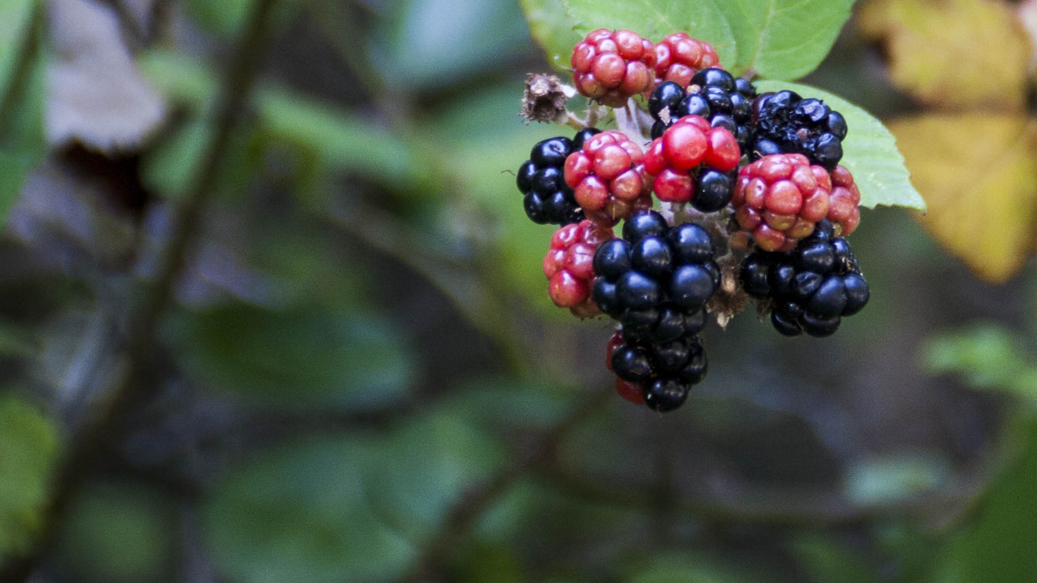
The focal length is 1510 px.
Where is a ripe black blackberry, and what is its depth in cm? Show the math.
Pixel: (656, 277)
Opposite edges: (639, 345), (664, 216)
Size in the image = √((664 − 639)² + (345 − 216)²) = 131 px
Physical size ≈ 1.5 cm
Distance = focal length × physical size ÷ size in the image = 1510 × 1.5 ÷ 131 = 17.3 cm
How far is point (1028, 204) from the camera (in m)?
0.262
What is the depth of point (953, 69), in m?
0.263
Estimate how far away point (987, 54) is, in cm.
26.4
